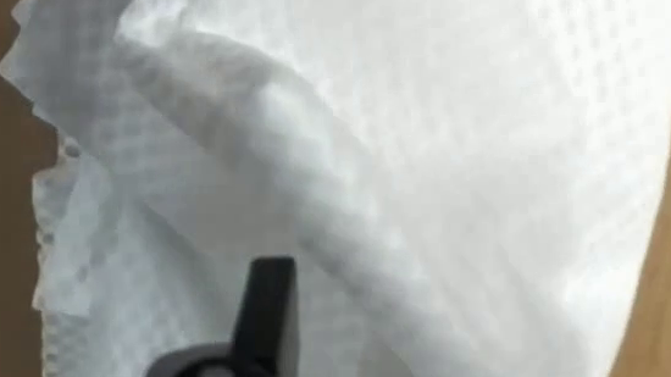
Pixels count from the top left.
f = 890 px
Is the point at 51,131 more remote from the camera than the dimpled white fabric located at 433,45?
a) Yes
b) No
a
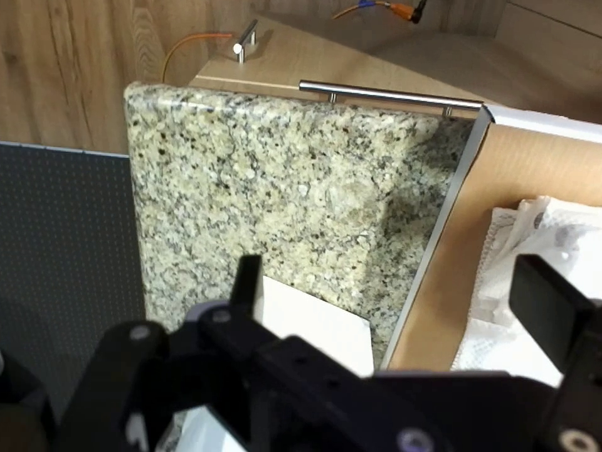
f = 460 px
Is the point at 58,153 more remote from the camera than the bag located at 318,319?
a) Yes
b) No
a
